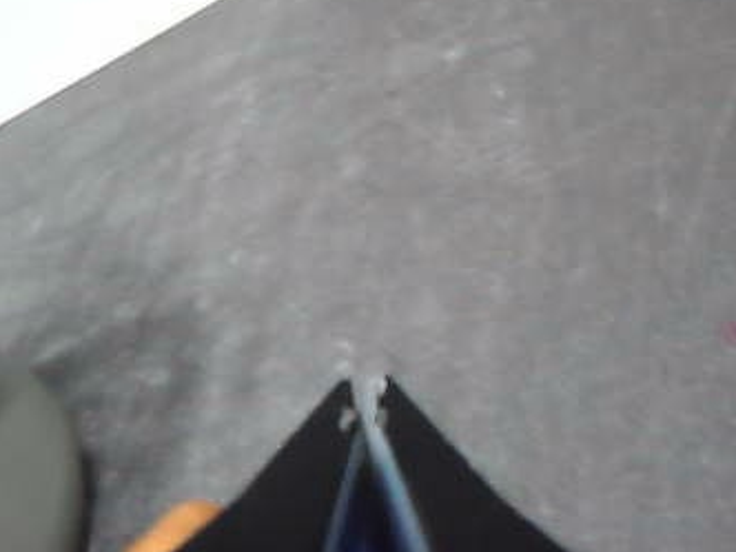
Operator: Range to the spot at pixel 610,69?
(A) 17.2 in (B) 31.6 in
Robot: A
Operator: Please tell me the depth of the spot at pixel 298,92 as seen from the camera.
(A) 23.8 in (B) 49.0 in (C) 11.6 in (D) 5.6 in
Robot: A
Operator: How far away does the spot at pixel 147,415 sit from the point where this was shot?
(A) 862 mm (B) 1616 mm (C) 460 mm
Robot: C
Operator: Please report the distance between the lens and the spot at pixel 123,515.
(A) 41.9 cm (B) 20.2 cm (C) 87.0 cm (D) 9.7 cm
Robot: A
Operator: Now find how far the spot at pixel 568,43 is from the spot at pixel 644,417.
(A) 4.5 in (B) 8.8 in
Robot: B
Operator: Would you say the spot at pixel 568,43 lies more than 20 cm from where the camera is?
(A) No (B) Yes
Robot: B
